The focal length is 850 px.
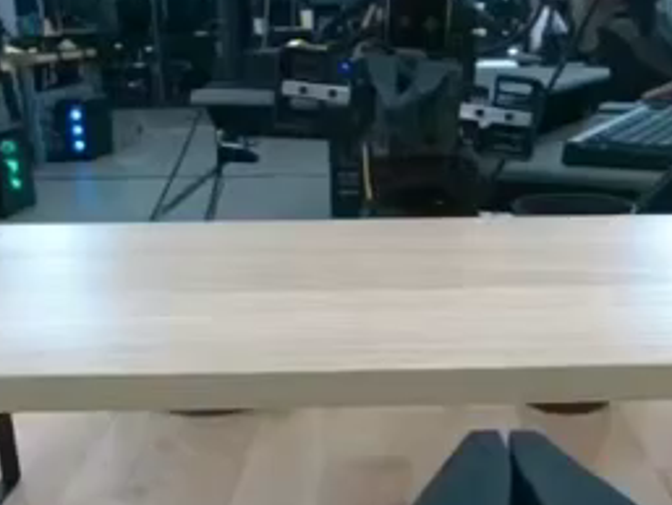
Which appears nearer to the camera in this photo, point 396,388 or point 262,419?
point 396,388

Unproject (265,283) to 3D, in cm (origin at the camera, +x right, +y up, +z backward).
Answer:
(-2.6, -1.2, -32.6)

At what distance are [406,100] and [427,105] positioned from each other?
0.028 meters

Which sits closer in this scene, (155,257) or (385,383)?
(385,383)

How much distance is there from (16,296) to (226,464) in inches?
7.86

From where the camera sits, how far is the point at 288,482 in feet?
1.505

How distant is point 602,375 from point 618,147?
78.1 centimetres

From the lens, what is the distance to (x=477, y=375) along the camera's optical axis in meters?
0.244

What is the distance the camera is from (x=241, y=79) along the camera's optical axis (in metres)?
1.235

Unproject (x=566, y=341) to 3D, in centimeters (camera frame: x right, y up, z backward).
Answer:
(7.2, -2.8, -25.8)

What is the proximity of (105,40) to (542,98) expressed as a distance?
3897 mm

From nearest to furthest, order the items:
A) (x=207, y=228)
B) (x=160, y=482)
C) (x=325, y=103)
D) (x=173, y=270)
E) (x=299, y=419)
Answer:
(x=173, y=270), (x=207, y=228), (x=160, y=482), (x=299, y=419), (x=325, y=103)

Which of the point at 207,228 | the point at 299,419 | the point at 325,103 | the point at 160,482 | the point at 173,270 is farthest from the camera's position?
the point at 325,103

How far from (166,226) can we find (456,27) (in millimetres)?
271

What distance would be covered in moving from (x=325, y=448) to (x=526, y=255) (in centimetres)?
20.3

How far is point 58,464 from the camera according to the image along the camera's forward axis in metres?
0.494

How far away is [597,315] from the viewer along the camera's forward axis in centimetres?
27.6

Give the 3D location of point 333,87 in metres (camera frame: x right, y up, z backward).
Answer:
(0.000, 0.112, -0.597)

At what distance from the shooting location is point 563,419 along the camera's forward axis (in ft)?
1.676

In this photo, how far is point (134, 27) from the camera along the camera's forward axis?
4145mm

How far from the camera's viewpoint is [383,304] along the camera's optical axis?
29.7 cm

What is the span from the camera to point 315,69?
0.600 metres

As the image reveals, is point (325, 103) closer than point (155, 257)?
No
